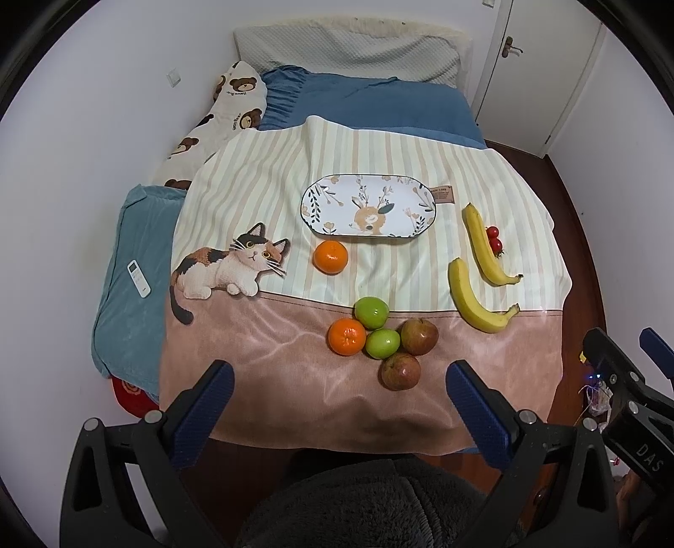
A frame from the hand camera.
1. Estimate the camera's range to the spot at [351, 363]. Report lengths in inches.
17.9 in
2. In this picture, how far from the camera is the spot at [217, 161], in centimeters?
58.7 cm
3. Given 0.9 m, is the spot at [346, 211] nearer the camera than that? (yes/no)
yes
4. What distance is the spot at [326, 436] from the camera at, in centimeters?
40.7 cm
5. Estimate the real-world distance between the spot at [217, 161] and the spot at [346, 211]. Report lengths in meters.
0.394 m
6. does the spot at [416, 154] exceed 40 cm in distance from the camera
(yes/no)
yes
